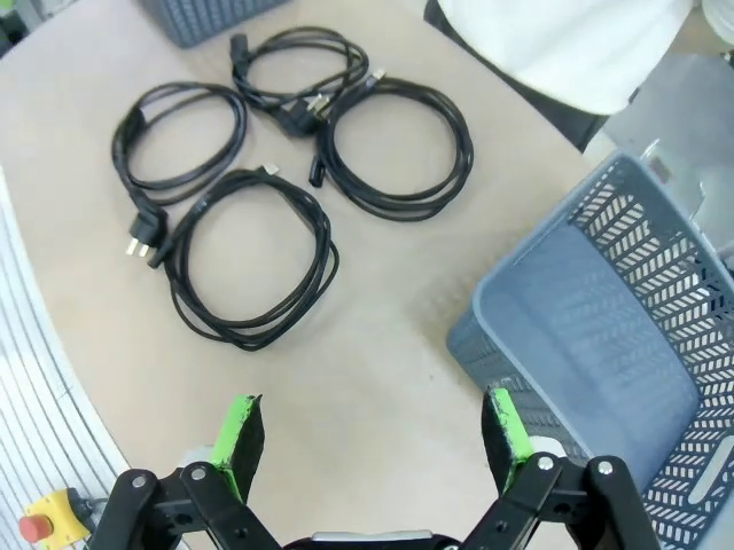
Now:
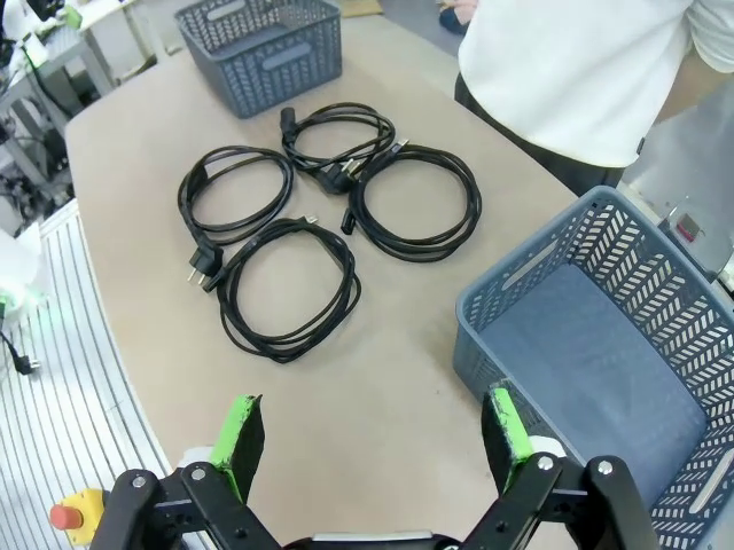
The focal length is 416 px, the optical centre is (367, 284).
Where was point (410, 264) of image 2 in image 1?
[392, 223]
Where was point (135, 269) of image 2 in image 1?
[68, 241]
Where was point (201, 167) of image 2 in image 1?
[137, 111]
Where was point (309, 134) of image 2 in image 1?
[263, 64]
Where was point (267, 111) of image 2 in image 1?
[214, 39]
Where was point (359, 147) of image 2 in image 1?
[326, 80]
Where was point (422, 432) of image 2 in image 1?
[416, 423]
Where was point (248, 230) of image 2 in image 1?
[195, 185]
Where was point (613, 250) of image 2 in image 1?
[622, 217]
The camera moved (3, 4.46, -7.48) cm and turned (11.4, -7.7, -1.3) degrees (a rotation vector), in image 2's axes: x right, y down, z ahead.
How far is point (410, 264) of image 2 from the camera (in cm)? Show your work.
In image 1: (392, 223)
Lens distortion: small
With the camera's turn undone = (392, 223) rotated by (-11.4, 7.7, 1.3) degrees = (449, 307)
Shift in y = 307 - 264 = 43 px
Pixels from centre = 307 - 284 = 23 px
Depth = (focal length * move down - pixels from centre * move ahead) / shift = (416 * 4.46 - 23 * (-7.48)) / 43 = (1855.36 - (-172.04)) / 43 = 2027.4 / 43 = 47.1 cm
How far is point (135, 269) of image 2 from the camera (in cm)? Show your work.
In image 1: (68, 241)
Lens distortion: too large to triangulate
Depth: about 49.8 cm
